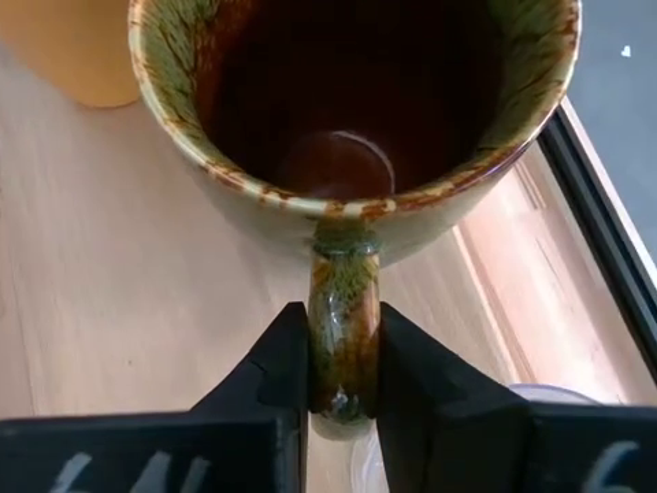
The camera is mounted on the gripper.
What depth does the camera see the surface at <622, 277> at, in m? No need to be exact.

0.36 m, roughly.

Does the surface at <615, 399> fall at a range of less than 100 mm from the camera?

No.

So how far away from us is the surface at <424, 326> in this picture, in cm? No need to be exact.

Somewhere near 20 cm.

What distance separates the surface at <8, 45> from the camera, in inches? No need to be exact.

About 6 in.

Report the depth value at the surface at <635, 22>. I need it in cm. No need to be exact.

The camera is 154 cm from the surface at <635, 22>.

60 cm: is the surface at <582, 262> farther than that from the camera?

No.

